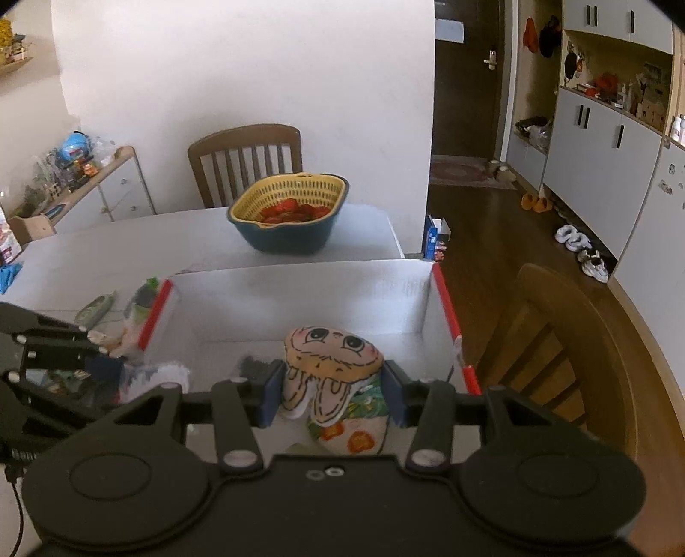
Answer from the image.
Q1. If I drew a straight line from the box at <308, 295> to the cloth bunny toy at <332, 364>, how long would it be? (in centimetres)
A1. 19.7

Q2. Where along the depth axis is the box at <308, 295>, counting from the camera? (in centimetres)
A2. 33.2

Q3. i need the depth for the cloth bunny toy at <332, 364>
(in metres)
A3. 0.139

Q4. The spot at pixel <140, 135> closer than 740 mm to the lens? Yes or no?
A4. no

